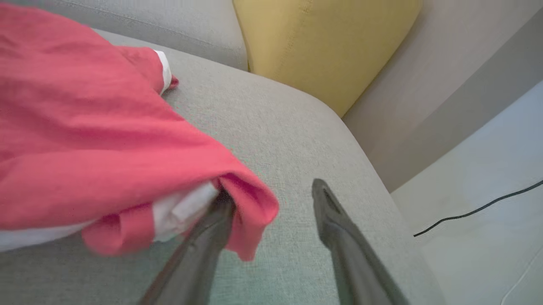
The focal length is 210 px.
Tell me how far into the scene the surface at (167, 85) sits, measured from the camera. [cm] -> Approximately 23.0 cm.
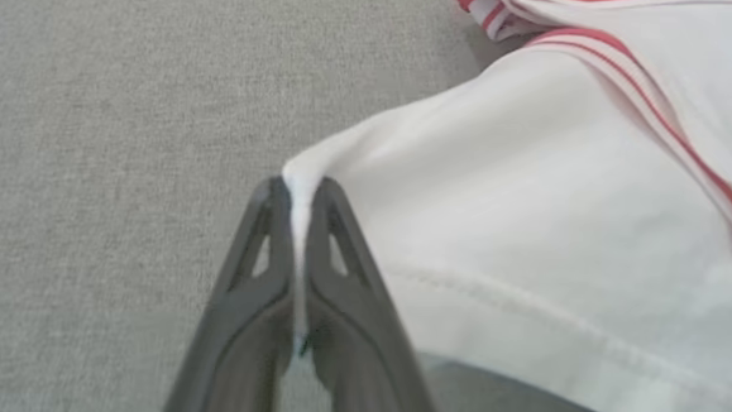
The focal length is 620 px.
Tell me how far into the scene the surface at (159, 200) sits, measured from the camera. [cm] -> Approximately 20.1 cm.
